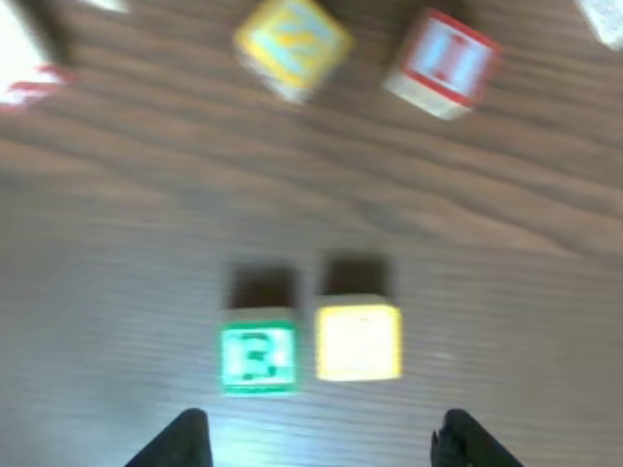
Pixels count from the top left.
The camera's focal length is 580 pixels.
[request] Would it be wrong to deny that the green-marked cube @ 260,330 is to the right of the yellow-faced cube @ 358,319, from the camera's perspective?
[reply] no
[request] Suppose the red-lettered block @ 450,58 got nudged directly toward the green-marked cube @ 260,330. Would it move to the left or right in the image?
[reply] left
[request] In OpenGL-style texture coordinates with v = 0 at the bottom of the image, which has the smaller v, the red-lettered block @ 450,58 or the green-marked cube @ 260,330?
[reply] the green-marked cube
